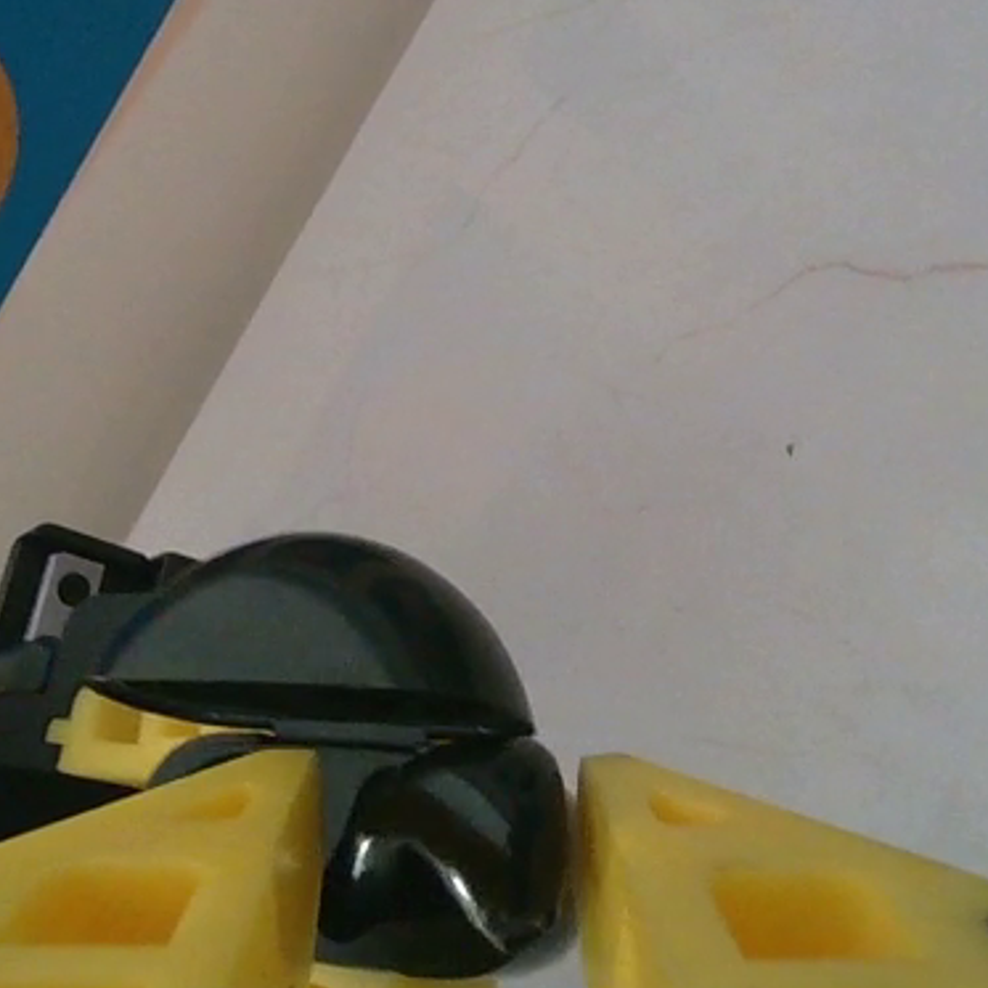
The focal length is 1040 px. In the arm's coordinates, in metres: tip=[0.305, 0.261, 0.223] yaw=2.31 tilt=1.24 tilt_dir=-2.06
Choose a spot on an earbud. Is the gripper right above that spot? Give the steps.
Earbud: pixel (454, 856)
Going straight down, the gripper lands at: (449, 802)
Offset right in the picture ≈ 0.000 m
Offset up in the picture ≈ -0.005 m
Picture right, in the arm's axes = (cos(yaw), sin(yaw)) = (cos(2.31), sin(2.31)) = (-0.674, 0.739)
Picture up, in the arm's axes = (-sin(yaw), cos(yaw)) = (-0.739, -0.674)
Move = offset right * picture right + offset up * picture up = 0.000 * (-0.674, 0.739) + (-0.005) * (-0.739, -0.674) = (0.004, 0.003) m
Goal = tip + move = (0.305, 0.261) + (0.004, 0.003) = (0.309, 0.264) m
Length of the move = sqrt(0.004^2 + 0.003^2) = 0.005 m
Lined up (within 0.02 m)? 0.005 < 0.02, so yes
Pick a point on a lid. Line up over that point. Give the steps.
Lid: pixel (311, 629)
Going straight down, the gripper lands at: (449, 802)
Offset right in the picture ≈ -0.003 m
Offset up in the picture ≈ 0.013 m
Picture right, in the arm's axes = (cos(yaw), sin(yaw)) = (cos(2.31), sin(2.31)) = (-0.674, 0.739)
Picture up, in the arm's axes = (-sin(yaw), cos(yaw)) = (-0.739, -0.674)
Move = offset right * picture right + offset up * picture up = -0.003 * (-0.674, 0.739) + 0.013 * (-0.739, -0.674) = (-0.008, -0.011) m
Goal = tip + move = (0.305, 0.261) + (-0.008, -0.011) = (0.297, 0.250) m
Length of the move = sqrt((-0.008)^2 + (-0.011)^2) = 0.014 m
Lined up before the move (within 0.02 m)? 0.014 < 0.02, so yes
